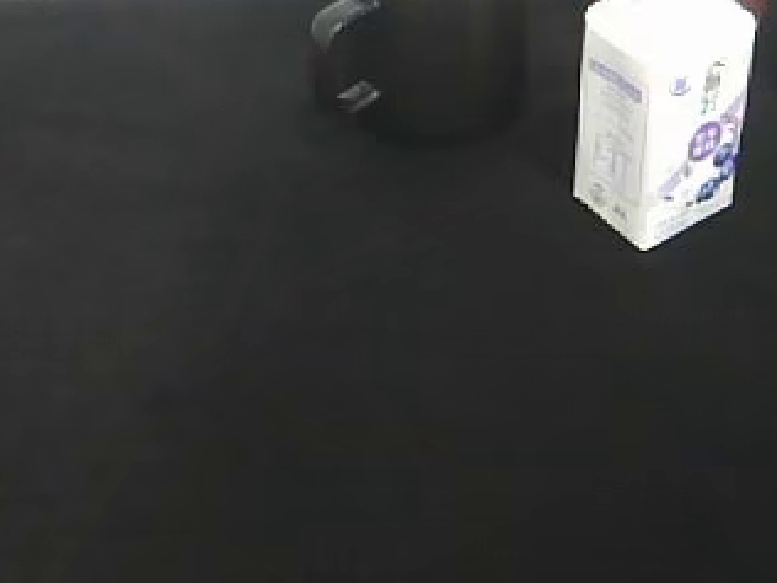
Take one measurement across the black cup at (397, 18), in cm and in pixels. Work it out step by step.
Physical size ≈ 9.2 cm
Endpoints: (315, 18), (522, 18)
Size in pixels = 522 − 315 = 207 px
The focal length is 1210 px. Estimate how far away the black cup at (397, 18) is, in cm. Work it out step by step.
Distance from the camera = focal length × physical size ÷ size in pixels = 1210 × 9.2 ÷ 207 = 53.8 cm
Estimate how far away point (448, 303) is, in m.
0.49
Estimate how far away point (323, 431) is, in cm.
44.7
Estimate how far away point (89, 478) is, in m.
0.43
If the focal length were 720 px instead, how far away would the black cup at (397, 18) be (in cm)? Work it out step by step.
Distance from the camera = focal length × physical size ÷ size in pixels = 720 × 9.2 ÷ 207 = 32.0 cm
